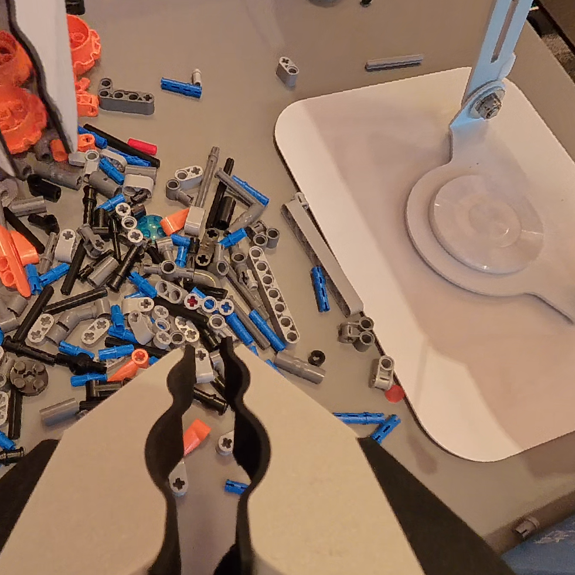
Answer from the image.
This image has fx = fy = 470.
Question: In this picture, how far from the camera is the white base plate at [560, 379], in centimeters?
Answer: about 25 cm

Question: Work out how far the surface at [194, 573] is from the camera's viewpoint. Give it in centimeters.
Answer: about 17 cm

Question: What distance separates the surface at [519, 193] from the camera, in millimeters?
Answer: about 300 mm

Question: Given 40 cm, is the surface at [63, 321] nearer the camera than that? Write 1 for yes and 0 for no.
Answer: 1

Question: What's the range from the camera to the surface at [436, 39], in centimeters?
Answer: about 38 cm

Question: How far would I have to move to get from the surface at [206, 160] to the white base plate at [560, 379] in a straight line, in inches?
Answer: about 8 in

